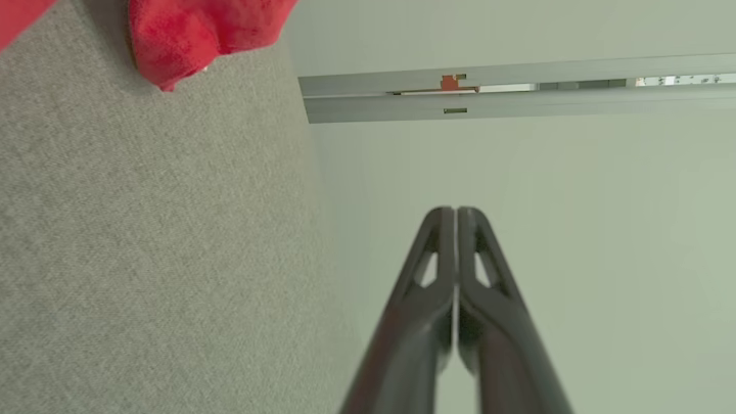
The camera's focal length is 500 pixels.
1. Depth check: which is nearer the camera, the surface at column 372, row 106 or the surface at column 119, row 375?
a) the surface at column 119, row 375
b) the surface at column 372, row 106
a
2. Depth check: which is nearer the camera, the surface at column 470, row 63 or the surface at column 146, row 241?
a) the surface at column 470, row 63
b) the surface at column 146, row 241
b
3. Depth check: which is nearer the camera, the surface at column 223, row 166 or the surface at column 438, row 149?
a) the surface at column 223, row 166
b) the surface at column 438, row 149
a
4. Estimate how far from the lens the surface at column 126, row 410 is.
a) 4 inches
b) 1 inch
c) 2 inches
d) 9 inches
d
